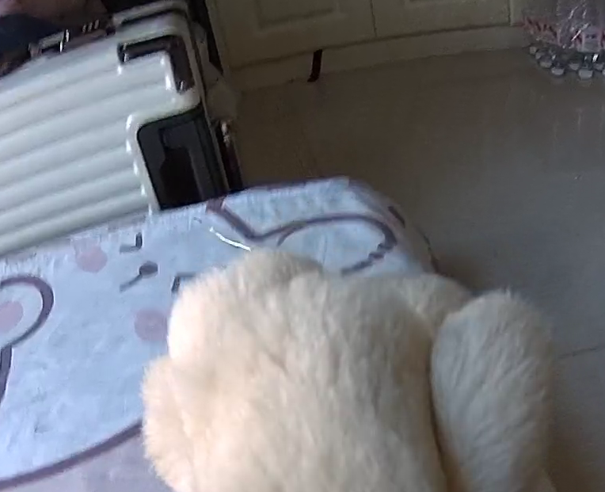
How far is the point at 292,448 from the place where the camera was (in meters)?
0.092

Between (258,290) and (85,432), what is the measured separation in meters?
0.309

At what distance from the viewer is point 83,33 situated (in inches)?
22.62

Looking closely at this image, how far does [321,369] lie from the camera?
0.324ft

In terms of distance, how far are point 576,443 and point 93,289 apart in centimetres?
46.7

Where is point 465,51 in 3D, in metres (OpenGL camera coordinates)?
(0.396, 0.504, -1.397)

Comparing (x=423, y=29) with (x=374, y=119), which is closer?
(x=374, y=119)

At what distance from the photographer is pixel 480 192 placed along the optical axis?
864mm

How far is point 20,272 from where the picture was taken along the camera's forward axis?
549 mm

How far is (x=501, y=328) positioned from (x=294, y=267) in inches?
1.77

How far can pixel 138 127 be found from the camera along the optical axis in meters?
0.539

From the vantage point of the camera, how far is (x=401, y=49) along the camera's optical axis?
138.1 centimetres

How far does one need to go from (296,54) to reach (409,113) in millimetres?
369

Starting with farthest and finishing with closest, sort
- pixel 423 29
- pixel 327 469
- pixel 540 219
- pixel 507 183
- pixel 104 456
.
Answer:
pixel 423 29
pixel 507 183
pixel 540 219
pixel 104 456
pixel 327 469

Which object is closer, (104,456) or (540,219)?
(104,456)

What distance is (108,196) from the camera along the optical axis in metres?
0.570

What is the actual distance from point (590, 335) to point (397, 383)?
579mm

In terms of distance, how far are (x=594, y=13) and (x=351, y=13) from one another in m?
0.552

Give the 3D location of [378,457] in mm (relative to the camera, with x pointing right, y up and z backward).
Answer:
(12, -33, -88)

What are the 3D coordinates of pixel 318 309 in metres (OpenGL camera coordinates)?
(0.003, -0.011, -0.107)

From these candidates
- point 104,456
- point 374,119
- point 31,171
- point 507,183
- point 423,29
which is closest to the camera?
point 104,456

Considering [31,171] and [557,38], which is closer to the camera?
[31,171]

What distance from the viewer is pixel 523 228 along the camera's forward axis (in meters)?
0.771
